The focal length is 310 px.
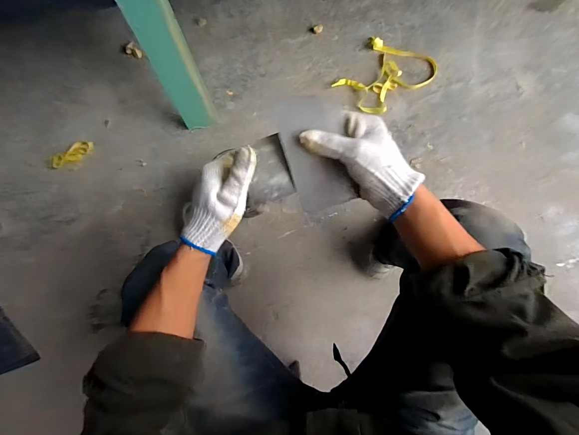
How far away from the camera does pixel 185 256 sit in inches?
14.18

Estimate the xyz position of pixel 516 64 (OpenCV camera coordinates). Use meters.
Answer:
(0.664, -0.446, 0.922)

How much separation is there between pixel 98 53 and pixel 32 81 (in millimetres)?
267

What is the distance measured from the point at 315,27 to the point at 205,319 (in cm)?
92.8

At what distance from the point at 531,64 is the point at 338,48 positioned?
56.6 centimetres

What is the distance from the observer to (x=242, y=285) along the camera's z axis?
896 mm

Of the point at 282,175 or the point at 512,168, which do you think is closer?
the point at 282,175

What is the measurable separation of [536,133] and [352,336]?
772 millimetres

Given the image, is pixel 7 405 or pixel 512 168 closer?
pixel 512 168

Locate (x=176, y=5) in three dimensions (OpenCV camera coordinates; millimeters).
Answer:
(-384, -718, 1070)

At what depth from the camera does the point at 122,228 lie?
3.280 ft

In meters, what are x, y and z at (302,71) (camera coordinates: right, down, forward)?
(0.039, -0.443, 0.955)

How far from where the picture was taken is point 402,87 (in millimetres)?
941

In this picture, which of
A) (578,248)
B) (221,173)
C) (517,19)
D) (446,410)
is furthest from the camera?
(517,19)

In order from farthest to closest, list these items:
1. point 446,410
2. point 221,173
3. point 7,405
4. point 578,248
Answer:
1. point 7,405
2. point 578,248
3. point 446,410
4. point 221,173

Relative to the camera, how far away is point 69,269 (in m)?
0.987

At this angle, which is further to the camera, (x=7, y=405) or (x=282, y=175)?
(x=7, y=405)

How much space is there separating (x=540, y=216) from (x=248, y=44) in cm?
100.5

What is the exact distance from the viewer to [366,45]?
973mm

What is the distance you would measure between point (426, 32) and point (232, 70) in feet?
1.971

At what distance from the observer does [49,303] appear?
97.7 cm

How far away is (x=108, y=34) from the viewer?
1.020 meters

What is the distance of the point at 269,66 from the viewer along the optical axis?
1038 millimetres
